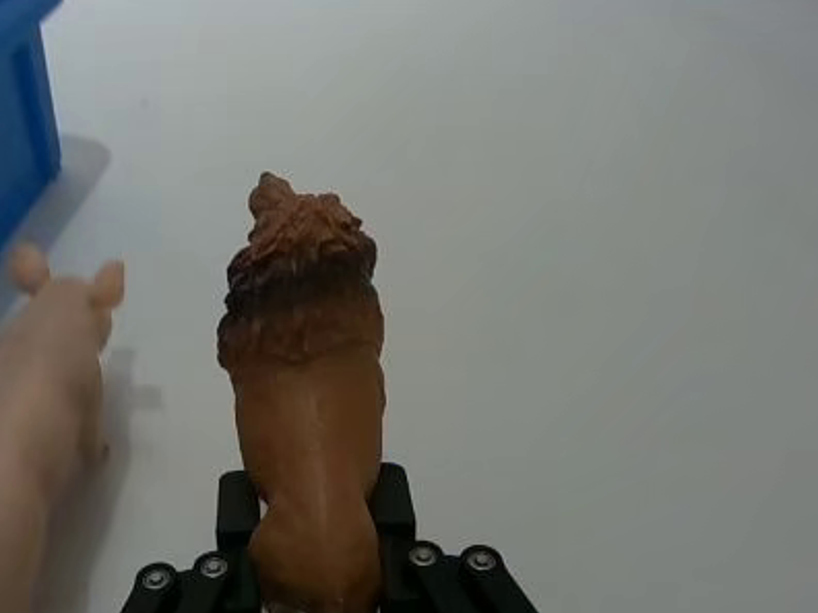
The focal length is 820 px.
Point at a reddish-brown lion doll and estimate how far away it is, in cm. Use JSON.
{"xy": [300, 386], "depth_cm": 15.3}
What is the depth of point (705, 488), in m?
0.218
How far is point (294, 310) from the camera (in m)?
0.154
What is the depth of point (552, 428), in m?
0.232
